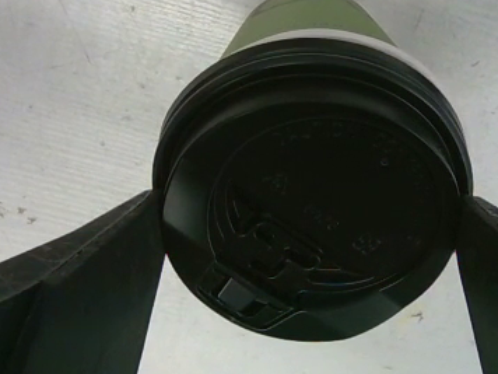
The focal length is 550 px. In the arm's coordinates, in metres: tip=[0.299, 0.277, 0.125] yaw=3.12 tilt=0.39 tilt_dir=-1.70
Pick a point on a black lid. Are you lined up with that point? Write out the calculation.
Black lid: at (312, 160)
Where the gripper would land: (309, 206)
Error right in the picture: about 0.001 m
Error up in the picture: about 0.019 m
Picture right, in the arm's axes = (cos(yaw), sin(yaw)) = (cos(3.12), sin(3.12)) = (-1.000, 0.022)
Picture up, in the arm's axes = (-sin(yaw), cos(yaw)) = (-0.022, -1.000)
Move = error right * picture right + error up * picture up = 0.001 * (-1.000, 0.022) + 0.019 * (-0.022, -1.000) = (-0.001, -0.019) m
New position = tip + move = (0.299, 0.277) + (-0.001, -0.019) = (0.298, 0.258) m
Length of the move = sqrt((-0.001)^2 + (-0.019)^2) = 0.019 m
Lined up (within 0.02 m)? 0.019 < 0.02, so yes
